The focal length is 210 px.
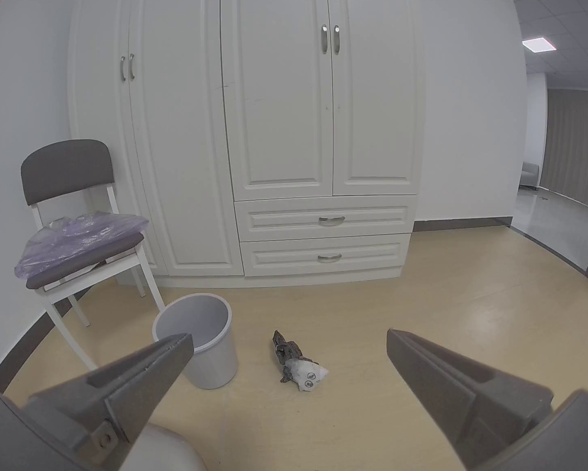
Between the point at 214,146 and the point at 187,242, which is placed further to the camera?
the point at 187,242

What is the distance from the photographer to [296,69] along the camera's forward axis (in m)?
0.623

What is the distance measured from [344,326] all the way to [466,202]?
1545mm

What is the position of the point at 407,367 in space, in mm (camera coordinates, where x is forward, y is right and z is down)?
(74, 48, 55)

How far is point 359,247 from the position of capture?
0.940 metres

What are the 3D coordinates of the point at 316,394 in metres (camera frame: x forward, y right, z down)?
(0.540, 0.070, 0.474)

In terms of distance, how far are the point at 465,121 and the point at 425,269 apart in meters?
1.156

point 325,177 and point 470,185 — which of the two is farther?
point 470,185

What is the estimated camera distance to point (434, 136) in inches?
48.95

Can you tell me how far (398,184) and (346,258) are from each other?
39.9 cm

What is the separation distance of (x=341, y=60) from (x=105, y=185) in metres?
1.069

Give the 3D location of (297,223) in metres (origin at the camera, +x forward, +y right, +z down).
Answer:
(0.874, 0.013, -0.049)

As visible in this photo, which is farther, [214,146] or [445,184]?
[445,184]

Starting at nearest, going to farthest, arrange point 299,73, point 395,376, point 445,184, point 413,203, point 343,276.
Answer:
point 395,376 → point 299,73 → point 413,203 → point 343,276 → point 445,184

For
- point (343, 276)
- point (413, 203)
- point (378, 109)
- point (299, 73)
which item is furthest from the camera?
point (343, 276)

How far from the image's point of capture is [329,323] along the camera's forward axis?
31.48 inches

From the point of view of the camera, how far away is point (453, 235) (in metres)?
1.457

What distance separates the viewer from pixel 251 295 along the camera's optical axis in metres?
0.968

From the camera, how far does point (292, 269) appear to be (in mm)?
972

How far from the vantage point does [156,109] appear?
0.637 meters

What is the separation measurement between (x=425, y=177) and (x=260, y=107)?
1285 mm

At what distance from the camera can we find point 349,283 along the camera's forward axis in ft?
3.371

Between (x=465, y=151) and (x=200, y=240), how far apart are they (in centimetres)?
188.7
